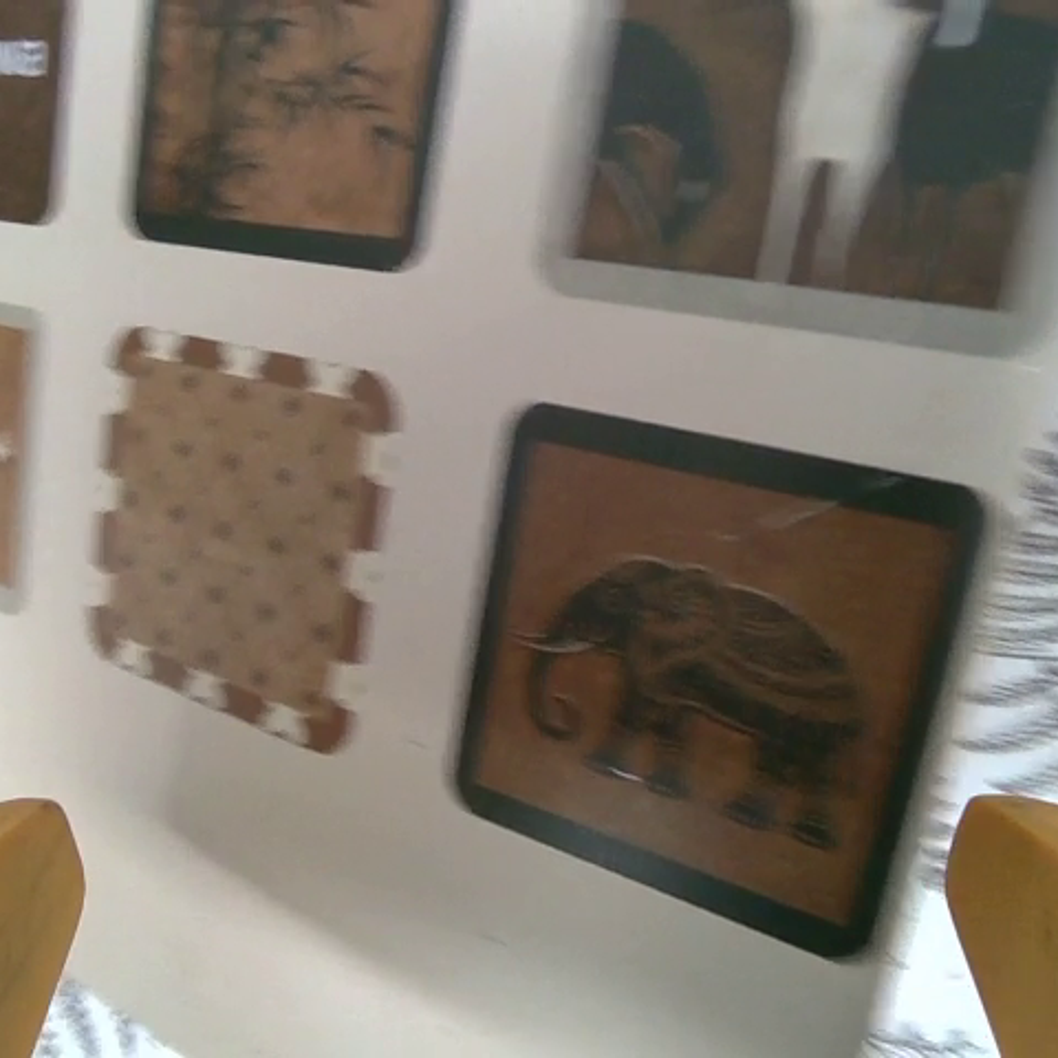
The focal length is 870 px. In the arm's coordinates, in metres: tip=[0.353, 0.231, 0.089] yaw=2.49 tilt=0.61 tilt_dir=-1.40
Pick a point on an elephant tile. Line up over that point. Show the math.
Elephant tile: at (719, 618)
Spot straight below the gripper: (514, 843)
Error right in the image ≈ 0.024 m
Error up in the image ≈ 0.027 m
Image right, in the arm's axes = (cos(yaw), sin(yaw)) = (cos(2.49), sin(2.49)) = (-0.795, 0.606)
Image up, in the arm's axes = (-sin(yaw), cos(yaw)) = (-0.606, -0.795)
Move = error right * image right + error up * image up = 0.024 * (-0.795, 0.606) + 0.027 * (-0.606, -0.795) = (-0.035, -0.007) m
Goal = tip + move = (0.353, 0.231) + (-0.035, -0.007) = (0.318, 0.224) m
Length of the move = sqrt((-0.035)^2 + (-0.007)^2) = 0.036 m
Lined up to begin with (within 0.02 m)? 0.036 >= 0.02, so no
